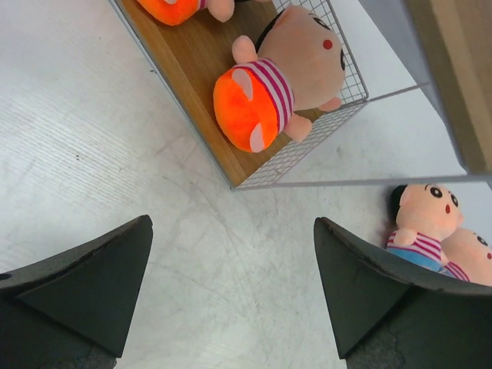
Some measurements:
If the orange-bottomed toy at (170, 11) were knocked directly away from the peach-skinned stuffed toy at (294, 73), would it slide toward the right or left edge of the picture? Left.
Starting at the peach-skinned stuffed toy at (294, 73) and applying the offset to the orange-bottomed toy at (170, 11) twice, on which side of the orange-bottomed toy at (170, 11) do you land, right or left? Left.
